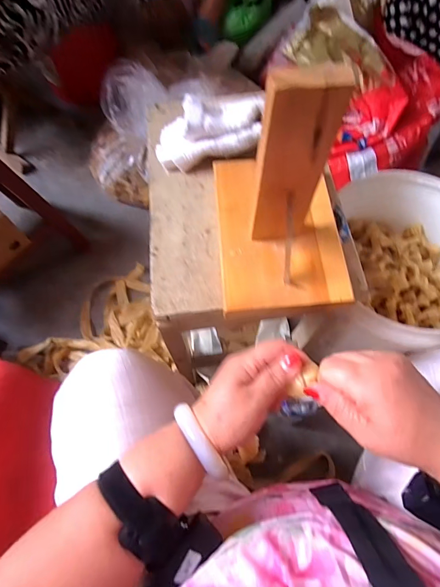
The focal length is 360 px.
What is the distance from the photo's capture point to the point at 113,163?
98.0 cm

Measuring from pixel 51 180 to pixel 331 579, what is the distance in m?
1.107

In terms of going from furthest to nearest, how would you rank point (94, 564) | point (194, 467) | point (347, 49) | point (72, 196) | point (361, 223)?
1. point (72, 196)
2. point (347, 49)
3. point (361, 223)
4. point (194, 467)
5. point (94, 564)

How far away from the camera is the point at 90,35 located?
1058 millimetres

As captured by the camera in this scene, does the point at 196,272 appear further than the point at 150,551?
Yes

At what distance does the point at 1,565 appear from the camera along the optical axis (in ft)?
0.785

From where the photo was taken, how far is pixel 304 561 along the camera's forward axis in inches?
9.98

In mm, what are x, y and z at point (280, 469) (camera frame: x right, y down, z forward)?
(124, 364, 739)

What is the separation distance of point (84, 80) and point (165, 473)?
4.059 ft

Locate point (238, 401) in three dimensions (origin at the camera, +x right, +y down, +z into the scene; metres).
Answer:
(0.016, 0.089, 0.293)

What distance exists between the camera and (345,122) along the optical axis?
0.913m

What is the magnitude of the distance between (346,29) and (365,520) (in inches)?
35.92

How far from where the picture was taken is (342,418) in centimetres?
28.5

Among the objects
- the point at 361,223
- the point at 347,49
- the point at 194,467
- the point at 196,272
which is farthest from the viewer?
the point at 347,49

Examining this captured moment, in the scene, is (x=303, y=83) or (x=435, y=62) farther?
(x=435, y=62)

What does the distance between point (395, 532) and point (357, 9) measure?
988mm

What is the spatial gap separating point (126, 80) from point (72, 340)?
669 millimetres

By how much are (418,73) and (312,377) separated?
0.928 metres

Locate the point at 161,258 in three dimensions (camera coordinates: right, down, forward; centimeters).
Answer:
(-7.1, -4.2, 43.5)

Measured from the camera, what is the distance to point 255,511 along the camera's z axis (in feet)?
1.166

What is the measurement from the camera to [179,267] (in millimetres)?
428

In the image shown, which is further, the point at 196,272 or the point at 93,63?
the point at 93,63

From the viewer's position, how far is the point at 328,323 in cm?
56.0
